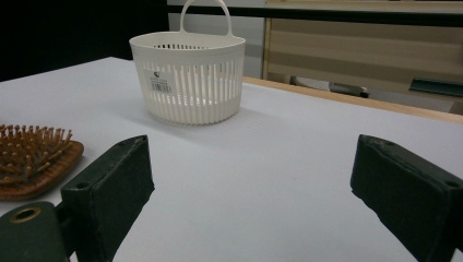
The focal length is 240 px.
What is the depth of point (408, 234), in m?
0.07
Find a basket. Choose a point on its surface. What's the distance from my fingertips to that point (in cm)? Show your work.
Where the fingertips would meet: at (249, 144), depth ≈ 11.2 cm
Basket: at (188, 76), depth ≈ 28.1 cm
Ahead = object depth - fingertip depth = 28.1 - 11.2 = 16.9 cm
Right of the fingertips ≈ -5.9 cm
Down from the fingertips ≈ -7.0 cm
Straight-line distance = √(ahead² + right² + down²) = √(16.9² + (-5.9)² + (-7.0)²) = 19.2 cm
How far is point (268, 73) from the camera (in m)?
1.55
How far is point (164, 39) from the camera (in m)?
0.38
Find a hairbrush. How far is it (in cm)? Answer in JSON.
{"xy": [33, 158], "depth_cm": 21.1}
